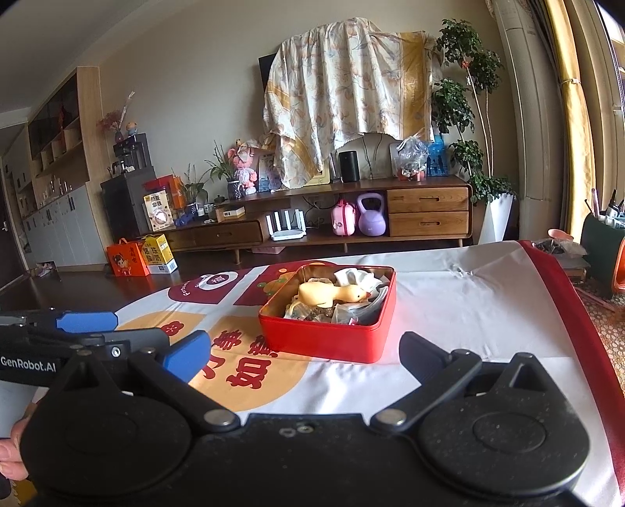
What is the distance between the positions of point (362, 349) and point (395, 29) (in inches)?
79.56

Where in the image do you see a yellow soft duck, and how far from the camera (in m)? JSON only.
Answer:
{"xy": [330, 295], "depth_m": 0.449}

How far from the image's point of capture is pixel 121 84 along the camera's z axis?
6.699ft

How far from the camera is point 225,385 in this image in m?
0.370

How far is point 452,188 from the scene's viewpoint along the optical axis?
4.872 ft

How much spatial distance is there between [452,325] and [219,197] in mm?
2117

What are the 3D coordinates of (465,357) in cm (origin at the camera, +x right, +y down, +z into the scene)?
(5.1, 3.0, 8.1)

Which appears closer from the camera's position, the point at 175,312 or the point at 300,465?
the point at 300,465

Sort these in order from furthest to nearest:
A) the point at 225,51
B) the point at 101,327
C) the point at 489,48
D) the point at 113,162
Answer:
the point at 113,162
the point at 225,51
the point at 489,48
the point at 101,327

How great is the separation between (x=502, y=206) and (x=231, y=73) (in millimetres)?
2101

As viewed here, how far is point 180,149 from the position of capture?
219.6cm

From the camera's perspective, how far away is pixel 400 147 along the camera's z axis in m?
1.599

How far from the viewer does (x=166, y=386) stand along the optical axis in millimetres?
65

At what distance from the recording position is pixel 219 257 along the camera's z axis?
227.7 centimetres

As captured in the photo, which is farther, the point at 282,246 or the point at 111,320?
the point at 282,246

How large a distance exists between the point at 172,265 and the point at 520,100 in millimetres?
2748

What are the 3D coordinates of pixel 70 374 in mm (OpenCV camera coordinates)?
(-71, 33, 61)

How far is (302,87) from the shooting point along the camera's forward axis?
5.493 ft
